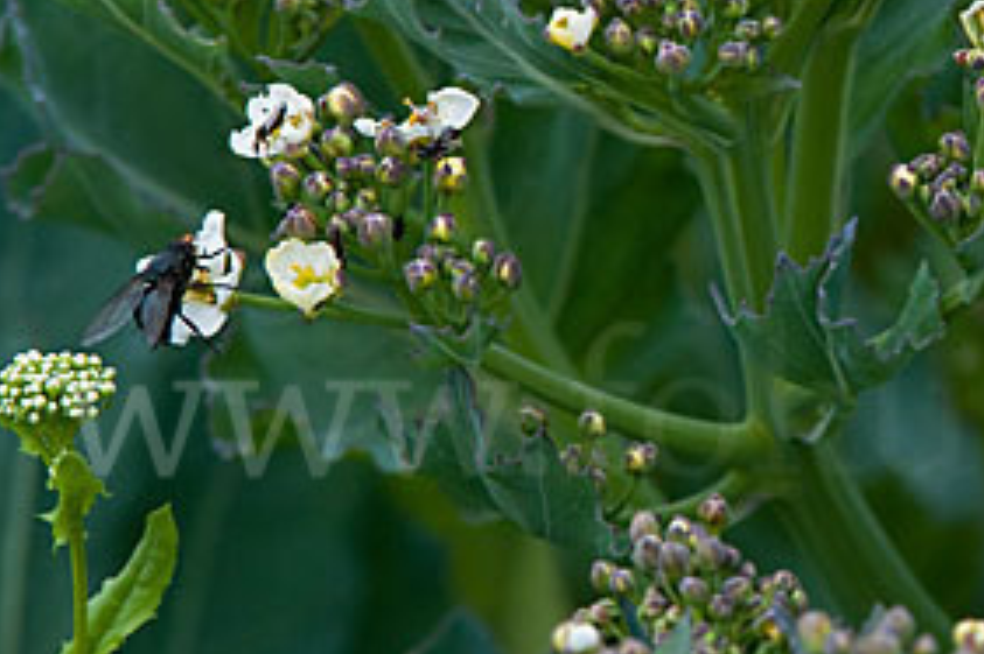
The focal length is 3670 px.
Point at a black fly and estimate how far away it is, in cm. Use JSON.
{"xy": [152, 299], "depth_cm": 32.2}
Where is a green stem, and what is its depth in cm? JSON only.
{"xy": [632, 410], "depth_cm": 32.5}
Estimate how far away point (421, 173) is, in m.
0.317
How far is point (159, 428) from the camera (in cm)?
38.5
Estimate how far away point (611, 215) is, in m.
0.369
